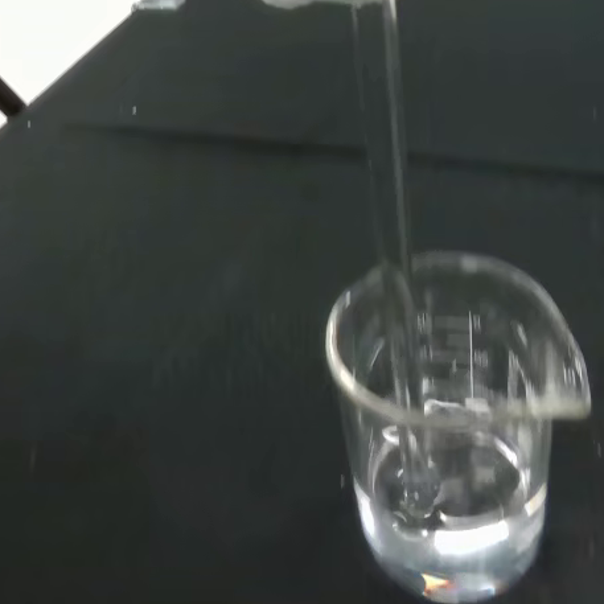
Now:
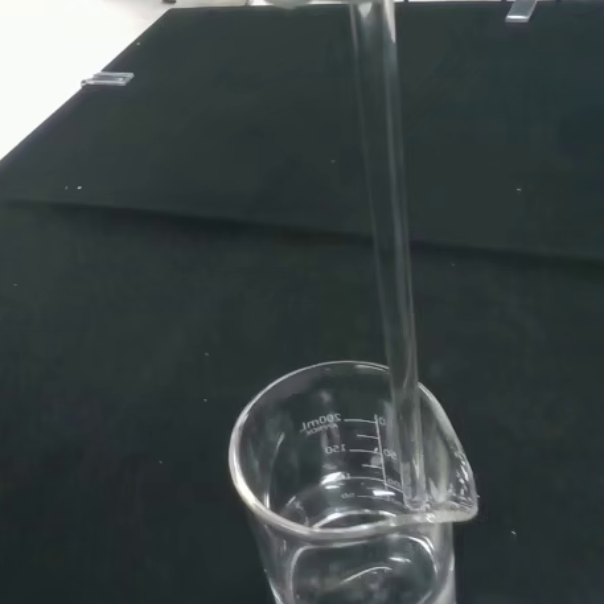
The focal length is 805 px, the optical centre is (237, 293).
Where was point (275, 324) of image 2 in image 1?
[343, 243]
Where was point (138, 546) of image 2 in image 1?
[211, 452]
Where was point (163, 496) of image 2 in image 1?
[234, 405]
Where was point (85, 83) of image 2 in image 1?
[135, 8]
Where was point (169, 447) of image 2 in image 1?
[239, 359]
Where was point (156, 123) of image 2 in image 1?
[212, 46]
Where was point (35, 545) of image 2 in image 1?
[107, 449]
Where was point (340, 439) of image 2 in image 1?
[432, 339]
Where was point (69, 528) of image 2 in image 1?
[141, 434]
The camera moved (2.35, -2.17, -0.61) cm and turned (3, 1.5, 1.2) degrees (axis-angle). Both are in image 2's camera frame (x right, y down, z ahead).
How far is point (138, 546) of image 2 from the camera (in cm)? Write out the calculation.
Same point in image 1: (211, 452)
Lens distortion: small
With the camera's turn undone = (211, 452) rotated by (-3, -1.5, -1.2) degrees = (193, 497)
Parallax in x = 193 - 138 = 55 px
Pixels from centre = 193 - 237 = -44 px
Depth = (focal length * move right - pixels from centre * move ahead) / parallax = (805 * 2.35 - (-44) * (-0.61)) / 55 = (1891.75 - 26.84) / 55 = 1864.91 / 55 = 33.9 cm
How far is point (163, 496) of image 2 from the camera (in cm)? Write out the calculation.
Same point in image 1: (234, 405)
Lens distortion: small
With the camera's turn undone = (234, 405) rotated by (-3, -1.5, -1.2) degrees = (216, 449)
Parallax in x = 216 - 163 = 53 px
Pixels from centre = 216 - 237 = -21 px
Depth = (focal length * move right - pixels from centre * move ahead) / parallax = (805 * 2.35 - (-21) * (-0.61)) / 53 = (1891.75 - 12.81) / 53 = 1878.94 / 53 = 35.5 cm
